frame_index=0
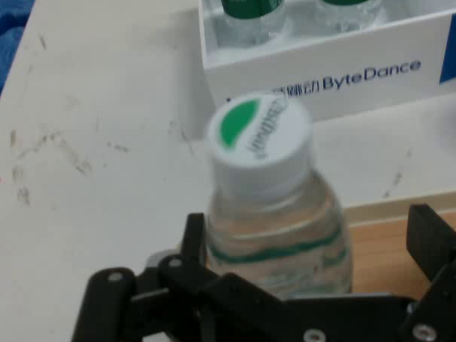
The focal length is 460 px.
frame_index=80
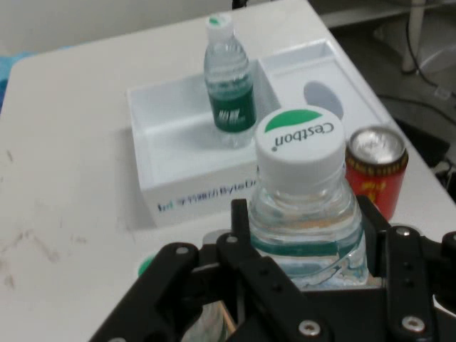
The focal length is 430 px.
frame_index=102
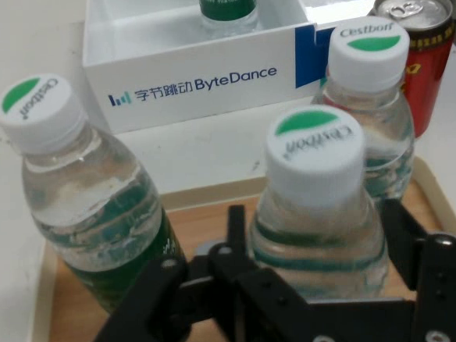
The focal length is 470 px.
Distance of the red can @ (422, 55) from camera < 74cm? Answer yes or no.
Yes

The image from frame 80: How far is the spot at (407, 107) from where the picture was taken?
Close to 139.4cm.

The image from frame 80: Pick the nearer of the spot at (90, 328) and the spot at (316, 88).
the spot at (90, 328)

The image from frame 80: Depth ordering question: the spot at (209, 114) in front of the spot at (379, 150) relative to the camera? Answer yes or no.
No

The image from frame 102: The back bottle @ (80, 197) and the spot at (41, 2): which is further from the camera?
the spot at (41, 2)

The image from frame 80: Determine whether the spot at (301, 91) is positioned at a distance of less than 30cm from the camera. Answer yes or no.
No

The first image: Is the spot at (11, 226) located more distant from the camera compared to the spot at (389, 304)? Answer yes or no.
Yes

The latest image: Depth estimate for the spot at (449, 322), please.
That's 10.2cm.

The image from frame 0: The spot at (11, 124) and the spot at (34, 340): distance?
Close to 23.5cm.

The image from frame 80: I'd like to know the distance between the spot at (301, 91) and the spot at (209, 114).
approx 14.5cm

